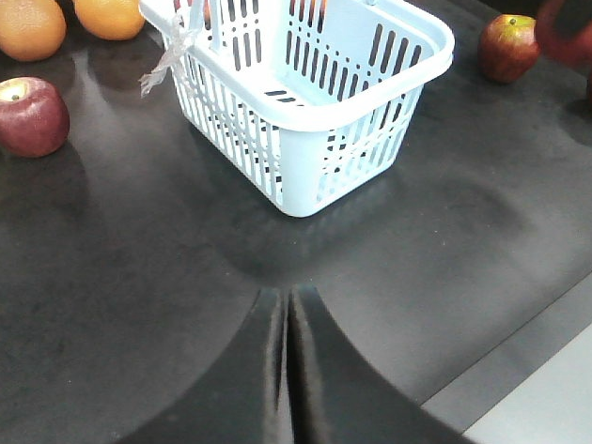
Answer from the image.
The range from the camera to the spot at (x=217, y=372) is 7.8 centimetres.
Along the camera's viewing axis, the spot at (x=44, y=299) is 39.1 centimetres out.
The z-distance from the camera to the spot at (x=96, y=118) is 54.2 centimetres.
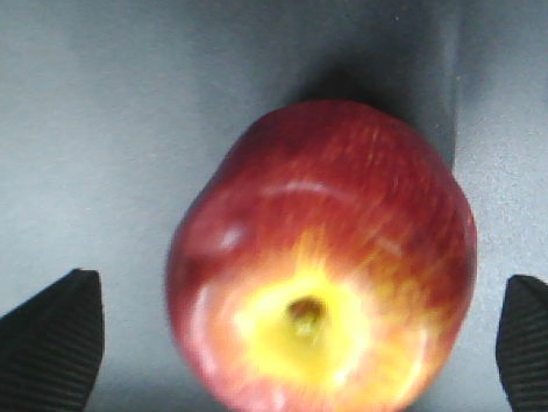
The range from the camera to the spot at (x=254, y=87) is 18.0 centimetres.
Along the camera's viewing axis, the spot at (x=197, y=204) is 14.0 centimetres out.
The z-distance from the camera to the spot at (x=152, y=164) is 20.1 centimetres.
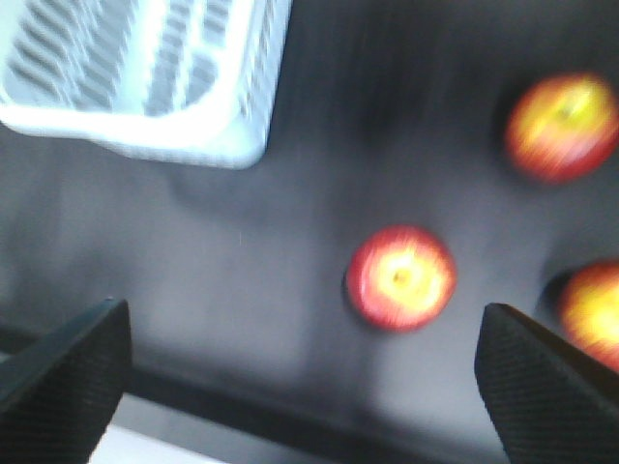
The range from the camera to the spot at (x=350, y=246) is 41.0 centimetres.
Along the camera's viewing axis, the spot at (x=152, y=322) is 42.9 centimetres out.
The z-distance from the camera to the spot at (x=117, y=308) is 10.9 centimetres.
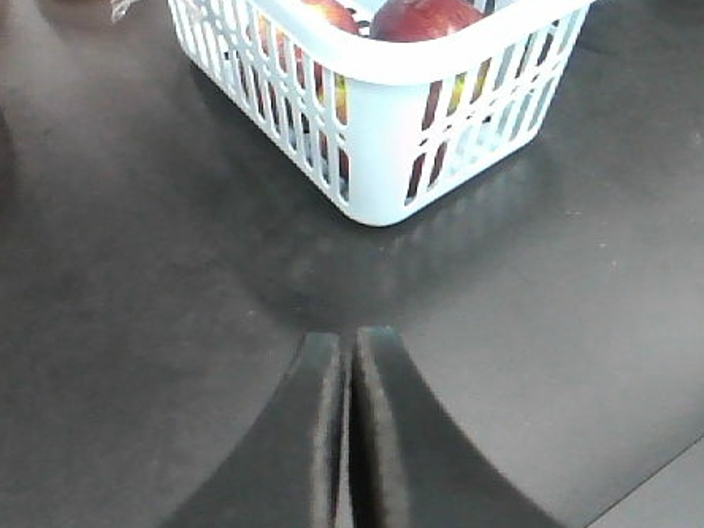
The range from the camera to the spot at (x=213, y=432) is 37.9 centimetres.
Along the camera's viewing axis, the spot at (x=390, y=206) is 42.9 centimetres out.
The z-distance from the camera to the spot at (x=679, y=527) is 35.5 centimetres.
